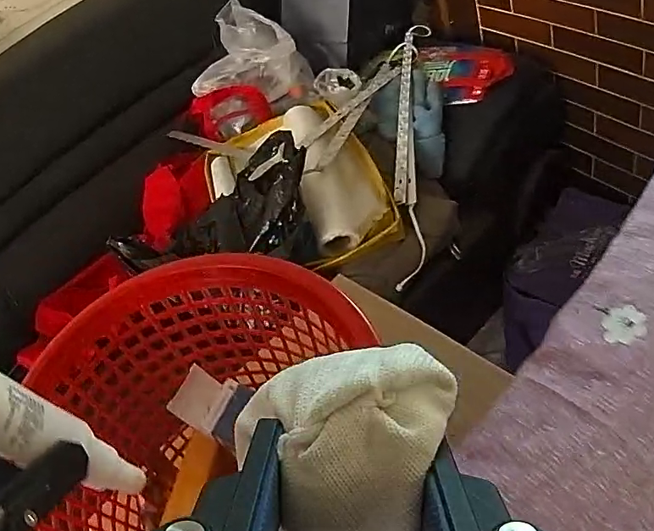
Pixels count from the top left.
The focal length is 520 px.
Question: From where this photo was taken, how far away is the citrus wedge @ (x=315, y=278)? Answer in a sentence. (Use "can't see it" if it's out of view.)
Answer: can't see it

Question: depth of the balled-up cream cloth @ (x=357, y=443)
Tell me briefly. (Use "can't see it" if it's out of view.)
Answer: 94 mm.

